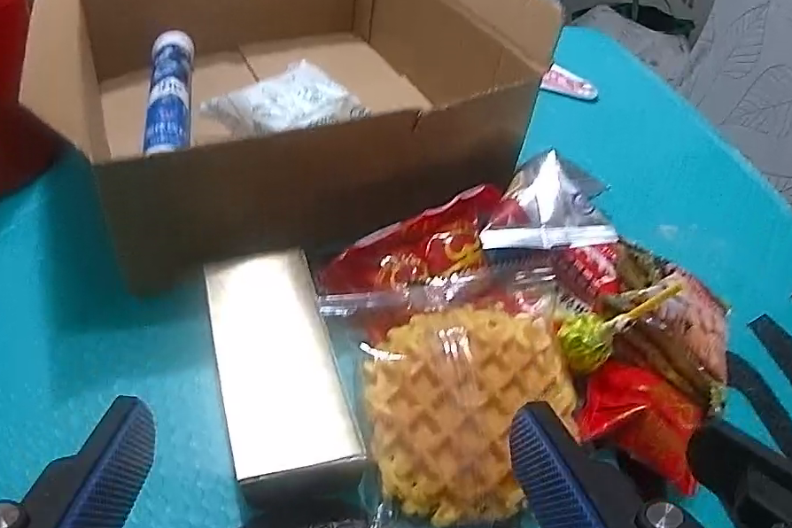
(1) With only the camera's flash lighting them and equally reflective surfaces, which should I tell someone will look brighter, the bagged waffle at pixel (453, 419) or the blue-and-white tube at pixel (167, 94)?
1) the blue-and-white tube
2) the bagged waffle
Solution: 2
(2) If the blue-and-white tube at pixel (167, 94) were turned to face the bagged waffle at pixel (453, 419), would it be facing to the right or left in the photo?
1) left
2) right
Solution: 2
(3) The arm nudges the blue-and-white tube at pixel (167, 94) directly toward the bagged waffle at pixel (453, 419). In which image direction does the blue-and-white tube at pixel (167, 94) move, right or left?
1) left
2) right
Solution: 2
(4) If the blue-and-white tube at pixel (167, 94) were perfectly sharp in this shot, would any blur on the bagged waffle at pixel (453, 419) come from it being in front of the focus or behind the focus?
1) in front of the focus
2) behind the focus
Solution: 1
